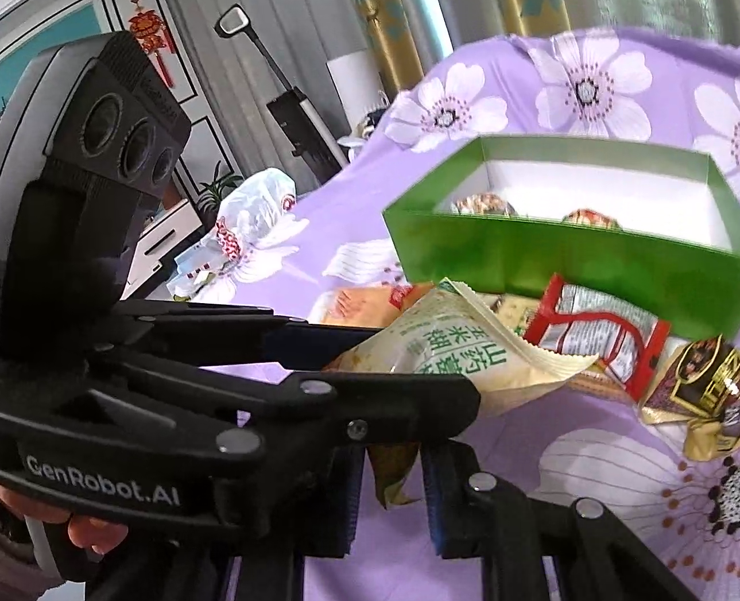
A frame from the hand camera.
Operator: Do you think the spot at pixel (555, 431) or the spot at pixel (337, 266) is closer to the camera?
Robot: spot at pixel (555, 431)
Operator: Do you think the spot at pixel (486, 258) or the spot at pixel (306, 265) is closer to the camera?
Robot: spot at pixel (486, 258)
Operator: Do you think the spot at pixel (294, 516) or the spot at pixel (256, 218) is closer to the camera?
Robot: spot at pixel (294, 516)
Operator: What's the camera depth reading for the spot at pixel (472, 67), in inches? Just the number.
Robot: 21.9
